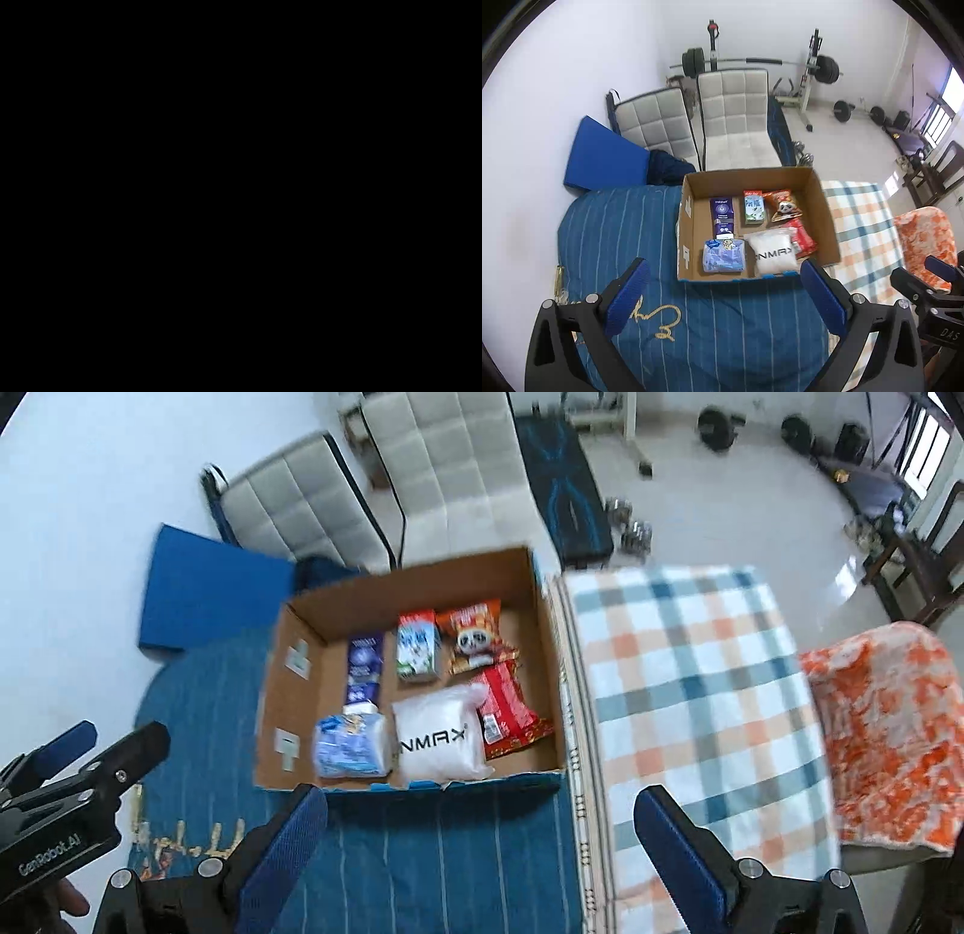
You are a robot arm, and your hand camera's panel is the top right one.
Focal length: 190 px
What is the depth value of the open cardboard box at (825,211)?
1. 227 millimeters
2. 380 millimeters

2

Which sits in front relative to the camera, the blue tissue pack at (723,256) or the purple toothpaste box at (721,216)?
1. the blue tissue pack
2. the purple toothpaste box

1

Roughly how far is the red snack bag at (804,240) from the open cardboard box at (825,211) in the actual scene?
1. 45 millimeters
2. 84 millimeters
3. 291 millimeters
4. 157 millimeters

2

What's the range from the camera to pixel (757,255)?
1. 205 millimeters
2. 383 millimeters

2

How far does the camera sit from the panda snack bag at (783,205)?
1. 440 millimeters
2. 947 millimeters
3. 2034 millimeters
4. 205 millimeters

1

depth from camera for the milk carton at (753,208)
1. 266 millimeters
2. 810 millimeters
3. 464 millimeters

3

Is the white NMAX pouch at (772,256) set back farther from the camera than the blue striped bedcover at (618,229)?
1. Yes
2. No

2

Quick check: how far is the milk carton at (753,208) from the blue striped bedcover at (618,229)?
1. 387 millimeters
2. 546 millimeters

1

